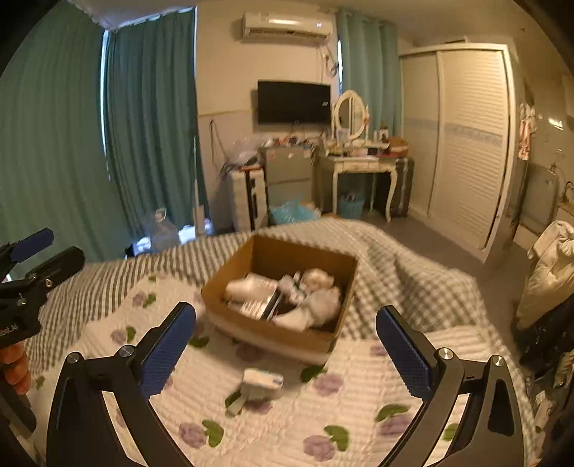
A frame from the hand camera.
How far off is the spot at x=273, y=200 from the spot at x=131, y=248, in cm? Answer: 143.0 cm
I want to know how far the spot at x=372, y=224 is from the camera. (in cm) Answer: 219.3 cm
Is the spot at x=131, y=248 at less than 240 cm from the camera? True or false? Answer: True
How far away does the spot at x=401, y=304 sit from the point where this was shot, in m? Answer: 0.392 m
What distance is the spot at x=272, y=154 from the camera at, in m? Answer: 1.678 m
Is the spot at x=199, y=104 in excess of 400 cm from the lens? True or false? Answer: False
